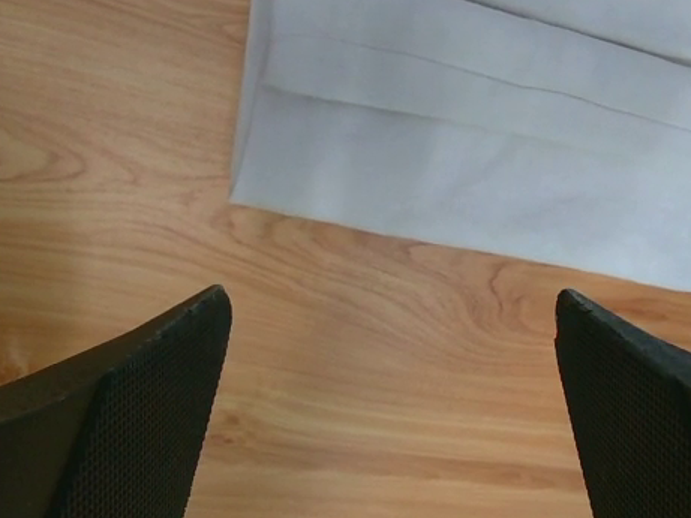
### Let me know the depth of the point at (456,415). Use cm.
27.5

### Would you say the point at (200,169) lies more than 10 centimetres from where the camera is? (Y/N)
Y.

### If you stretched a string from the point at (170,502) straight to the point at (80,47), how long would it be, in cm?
15.6

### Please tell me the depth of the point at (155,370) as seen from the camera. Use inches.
4.2

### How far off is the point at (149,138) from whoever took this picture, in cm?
21.5

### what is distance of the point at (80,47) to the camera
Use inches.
7.9

